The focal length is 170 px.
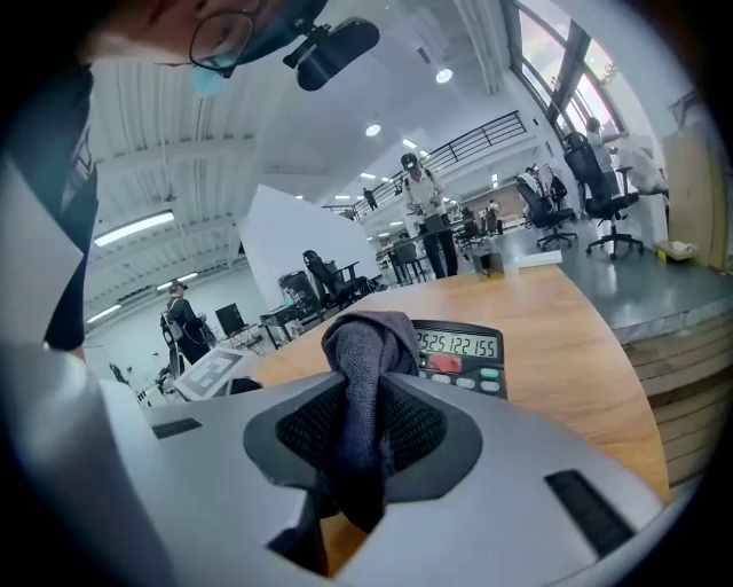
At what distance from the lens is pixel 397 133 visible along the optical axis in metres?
4.864

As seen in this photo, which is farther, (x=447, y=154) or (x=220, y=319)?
(x=447, y=154)

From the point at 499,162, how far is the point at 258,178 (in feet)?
20.501

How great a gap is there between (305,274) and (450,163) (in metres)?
5.713

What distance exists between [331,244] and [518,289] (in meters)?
4.514

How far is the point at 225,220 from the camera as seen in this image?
2654 millimetres

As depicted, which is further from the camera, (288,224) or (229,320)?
(288,224)

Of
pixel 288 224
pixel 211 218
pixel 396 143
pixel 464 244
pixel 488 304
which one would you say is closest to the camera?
pixel 488 304

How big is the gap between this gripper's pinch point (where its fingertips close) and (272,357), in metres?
0.715

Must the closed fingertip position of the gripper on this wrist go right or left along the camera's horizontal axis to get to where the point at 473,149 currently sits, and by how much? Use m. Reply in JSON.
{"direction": "right", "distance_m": 3.362}

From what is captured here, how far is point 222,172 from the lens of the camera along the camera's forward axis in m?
1.641

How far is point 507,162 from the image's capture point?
3.705 meters

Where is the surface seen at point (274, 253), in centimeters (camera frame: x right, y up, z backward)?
(-183.6, 71.8, -315.4)

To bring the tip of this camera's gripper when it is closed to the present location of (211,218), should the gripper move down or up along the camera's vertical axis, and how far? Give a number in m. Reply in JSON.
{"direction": "up", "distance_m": 1.389}

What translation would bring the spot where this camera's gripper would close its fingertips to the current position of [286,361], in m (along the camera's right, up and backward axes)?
(-0.276, -0.199, -0.447)

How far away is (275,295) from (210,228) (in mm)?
1802

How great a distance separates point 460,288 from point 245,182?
9.163 ft

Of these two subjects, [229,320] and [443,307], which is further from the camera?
[229,320]

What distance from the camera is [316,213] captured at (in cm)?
435.0

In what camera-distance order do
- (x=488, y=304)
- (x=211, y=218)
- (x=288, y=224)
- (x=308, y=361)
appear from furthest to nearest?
1. (x=288, y=224)
2. (x=211, y=218)
3. (x=308, y=361)
4. (x=488, y=304)

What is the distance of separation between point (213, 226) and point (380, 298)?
355.2 cm

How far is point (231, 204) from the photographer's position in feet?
7.934

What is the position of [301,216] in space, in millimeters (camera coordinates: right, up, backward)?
(-1602, 1820, -3916)

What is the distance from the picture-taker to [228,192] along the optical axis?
2.069 meters

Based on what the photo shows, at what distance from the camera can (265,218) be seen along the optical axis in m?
3.095

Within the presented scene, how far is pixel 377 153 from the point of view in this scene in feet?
19.028

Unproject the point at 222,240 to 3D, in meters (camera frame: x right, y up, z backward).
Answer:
(-3.577, 1.241, -3.474)
